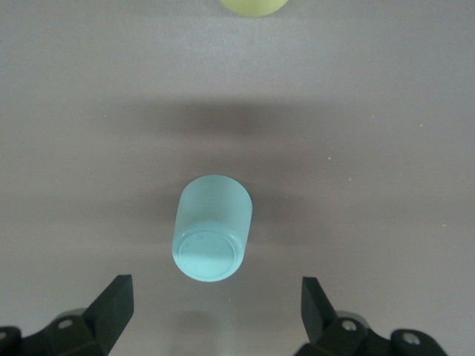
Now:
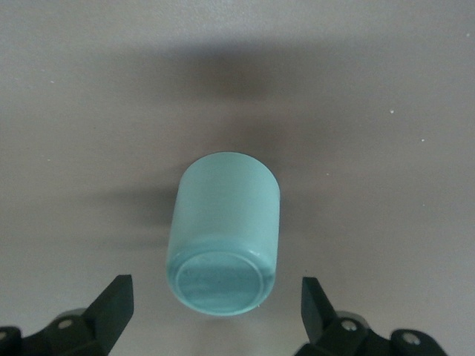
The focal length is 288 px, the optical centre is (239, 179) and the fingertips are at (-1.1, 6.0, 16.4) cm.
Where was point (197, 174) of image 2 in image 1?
[196, 187]
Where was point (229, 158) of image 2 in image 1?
[219, 178]
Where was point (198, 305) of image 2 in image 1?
[191, 271]
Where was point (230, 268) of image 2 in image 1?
[216, 245]
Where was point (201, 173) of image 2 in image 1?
[199, 186]
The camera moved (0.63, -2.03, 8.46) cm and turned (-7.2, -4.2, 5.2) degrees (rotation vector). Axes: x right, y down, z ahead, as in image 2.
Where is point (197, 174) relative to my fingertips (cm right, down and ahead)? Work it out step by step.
Match in image 1: (196, 187)
Lens distortion: small
Without the rotation = (196, 187) rotated by (7.2, 4.2, -5.2) degrees = (217, 154)
Disparity in x = 217 - 197 = 20 px
Pixels from centre = 217 - 239 = -22 px
Depth = (focal length * move right - pixels from centre * move ahead) / disparity = (288 * 0.63 - (-22) * 8.46) / 20 = (181.44 - (-186.12)) / 20 = 367.56 / 20 = 18.4 cm
Right of the camera = (x - centre x) * depth / focal length = (197 - 239) * 18.4 / 288 = -2.7 cm
Down from the camera = (y - centre y) * depth / focal length = (174 - 179) * 18.4 / 288 = -0.3 cm
Offset = (right, down, depth) - fingertips = (-2.7, -0.3, 18.4) - (-1.1, 6.0, 16.4) = (-1.6, -6.3, 2.0) cm
Is that point where the fingertips would close? no
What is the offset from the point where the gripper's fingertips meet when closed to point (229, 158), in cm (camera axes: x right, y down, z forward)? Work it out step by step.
Match in image 1: (219, 178)
Lens distortion: small
Without the rotation = (219, 178) rotated by (7.2, 4.2, -5.2) degrees = (238, 143)
Disparity in y = 143 - 158 = -15 px
Pixels from centre = 143 - 179 = -36 px
Depth = (focal length * move down - pixels from centre * move ahead) / disparity = (288 * (-2.03) - (-36) * 8.46) / (-15) = (-584.64 - (-304.56)) / (-15) = -280.08 / (-15) = 18.7 cm
Right of the camera = (x - centre x) * depth / focal length = (229 - 239) * 18.7 / 288 = -0.6 cm
Down from the camera = (y - centre y) * depth / focal length = (158 - 179) * 18.7 / 288 = -1.4 cm
Offset = (right, down, depth) - fingertips = (-0.6, -1.4, 18.7) - (-1.1, 6.0, 16.4) = (0.5, -7.4, 2.3) cm
Is that point where the fingertips would close? no
